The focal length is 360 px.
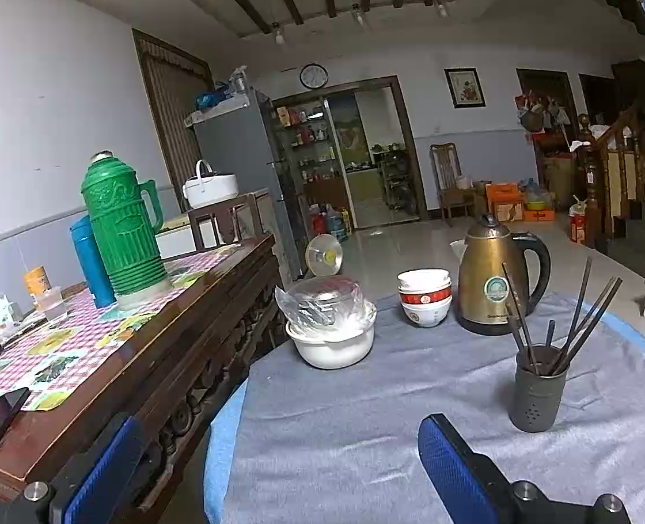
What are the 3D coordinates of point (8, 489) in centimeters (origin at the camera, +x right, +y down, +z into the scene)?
(-33.6, 23.2, 20.4)

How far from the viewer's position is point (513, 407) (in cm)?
42.4

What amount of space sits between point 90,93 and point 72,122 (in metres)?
0.317

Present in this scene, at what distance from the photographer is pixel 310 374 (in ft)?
2.166

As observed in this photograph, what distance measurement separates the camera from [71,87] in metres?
1.484

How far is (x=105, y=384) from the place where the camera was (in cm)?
35.4

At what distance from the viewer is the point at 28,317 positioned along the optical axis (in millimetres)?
719

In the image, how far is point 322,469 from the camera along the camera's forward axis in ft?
1.384

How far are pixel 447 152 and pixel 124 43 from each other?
3.943m

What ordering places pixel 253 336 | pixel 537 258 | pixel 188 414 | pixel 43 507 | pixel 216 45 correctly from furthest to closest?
1. pixel 216 45
2. pixel 537 258
3. pixel 253 336
4. pixel 188 414
5. pixel 43 507

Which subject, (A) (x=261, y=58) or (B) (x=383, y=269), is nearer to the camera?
(B) (x=383, y=269)

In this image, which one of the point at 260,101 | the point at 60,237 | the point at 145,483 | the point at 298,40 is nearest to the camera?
the point at 145,483

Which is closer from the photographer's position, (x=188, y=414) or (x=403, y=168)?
(x=188, y=414)

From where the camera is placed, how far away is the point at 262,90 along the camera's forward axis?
452.1 centimetres

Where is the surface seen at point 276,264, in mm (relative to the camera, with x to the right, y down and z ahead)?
(-148, 8, 1142)

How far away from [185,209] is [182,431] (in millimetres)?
2408

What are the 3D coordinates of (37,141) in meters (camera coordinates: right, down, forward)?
(-1.327, -0.661, 1.233)

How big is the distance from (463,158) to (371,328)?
178.33 inches

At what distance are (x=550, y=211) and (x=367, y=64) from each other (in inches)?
118.37

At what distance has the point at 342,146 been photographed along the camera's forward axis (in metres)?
4.994

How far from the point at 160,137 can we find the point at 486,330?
2646 mm

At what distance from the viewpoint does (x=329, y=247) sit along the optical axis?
2.848 m
